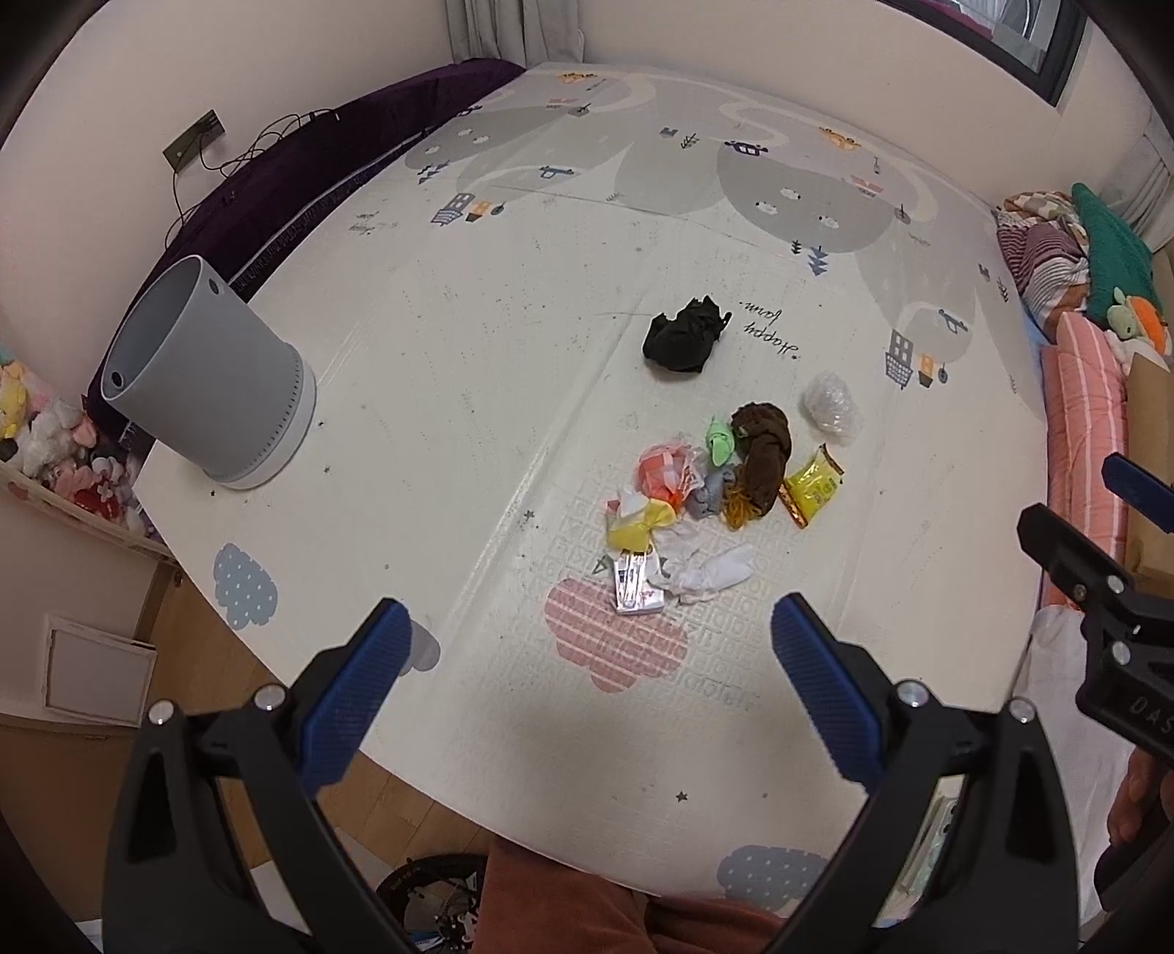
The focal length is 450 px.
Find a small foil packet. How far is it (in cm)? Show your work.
Position in the image: (637, 587)
Endpoints: (637, 553), (640, 614)
Apparent size = √((640 − 637)² + (614 − 553)²) = 61 px
Actual size ≈ 6.2 cm
Distance = focal length × actual size ÷ apparent size = 450 × 6.2 ÷ 61 = 45.7 cm
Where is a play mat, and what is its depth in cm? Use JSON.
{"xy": [455, 353], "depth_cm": 59.1}
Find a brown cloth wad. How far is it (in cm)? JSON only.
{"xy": [764, 455], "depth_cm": 45.5}
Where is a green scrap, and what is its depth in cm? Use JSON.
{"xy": [720, 439], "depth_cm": 47.7}
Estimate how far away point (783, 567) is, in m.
0.471
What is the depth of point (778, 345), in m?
0.568
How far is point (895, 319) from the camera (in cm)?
57.6
